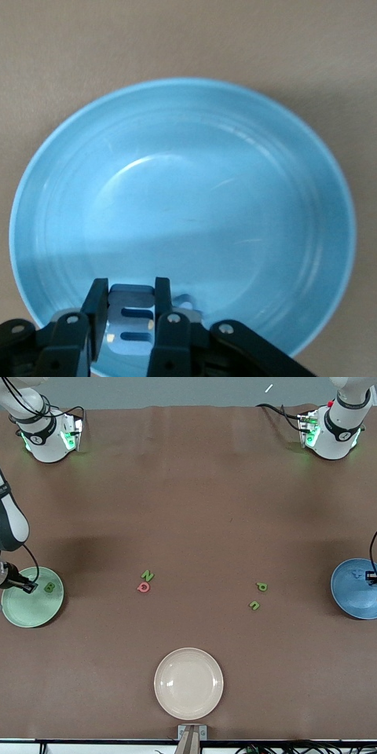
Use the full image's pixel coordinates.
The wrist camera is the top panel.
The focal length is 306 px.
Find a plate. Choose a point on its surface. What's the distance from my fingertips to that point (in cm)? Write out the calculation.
Where the fingertips would meet: at (130, 307), depth ≈ 16.4 cm
Plate: at (210, 196), depth ≈ 18.7 cm
Ahead = object depth − fingertip depth = 18.7 − 16.4 = 2.3 cm
Right of the fingertips ≈ 4.8 cm
Down from the fingertips ≈ -5.9 cm
Total distance = √(ahead² + right² + down²) = √(2.3² + 4.8² + (-5.9)²) = 7.9 cm
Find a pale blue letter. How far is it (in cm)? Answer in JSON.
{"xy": [131, 323], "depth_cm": 14.3}
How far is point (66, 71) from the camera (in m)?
0.178
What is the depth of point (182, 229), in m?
0.193
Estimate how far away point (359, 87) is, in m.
0.175
